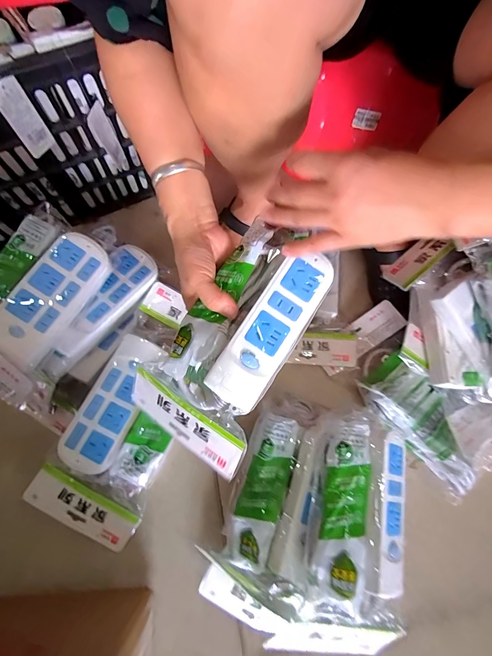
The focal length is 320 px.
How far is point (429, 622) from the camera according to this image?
417 mm

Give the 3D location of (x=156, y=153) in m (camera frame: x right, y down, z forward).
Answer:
(-0.089, -0.174, 0.323)

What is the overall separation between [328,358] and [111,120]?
1.596 ft

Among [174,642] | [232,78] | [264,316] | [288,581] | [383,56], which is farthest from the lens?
[383,56]

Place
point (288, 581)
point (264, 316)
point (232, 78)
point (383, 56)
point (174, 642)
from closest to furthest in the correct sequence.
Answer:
1. point (232, 78)
2. point (264, 316)
3. point (288, 581)
4. point (174, 642)
5. point (383, 56)

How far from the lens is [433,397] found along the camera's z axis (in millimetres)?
490

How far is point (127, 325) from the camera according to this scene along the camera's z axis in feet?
1.731

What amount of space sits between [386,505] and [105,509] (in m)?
0.370

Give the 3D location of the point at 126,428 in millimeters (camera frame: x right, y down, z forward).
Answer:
(-162, 138, 443)

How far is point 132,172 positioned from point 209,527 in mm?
596

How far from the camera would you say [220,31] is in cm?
20.2

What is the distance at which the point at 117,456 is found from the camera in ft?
1.410

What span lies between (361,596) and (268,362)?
25.2 cm

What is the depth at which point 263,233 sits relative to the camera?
1.113 feet

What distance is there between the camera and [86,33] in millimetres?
382

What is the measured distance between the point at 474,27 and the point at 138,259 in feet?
1.499

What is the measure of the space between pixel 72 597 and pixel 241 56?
0.591 meters

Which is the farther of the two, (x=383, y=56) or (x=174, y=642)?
(x=383, y=56)

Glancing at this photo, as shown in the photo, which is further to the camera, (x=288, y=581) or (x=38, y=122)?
(x=38, y=122)

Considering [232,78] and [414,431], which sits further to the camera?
[414,431]

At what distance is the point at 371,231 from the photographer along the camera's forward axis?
0.267m

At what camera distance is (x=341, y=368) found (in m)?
0.539

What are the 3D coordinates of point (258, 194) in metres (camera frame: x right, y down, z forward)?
(0.018, -0.194, 0.471)
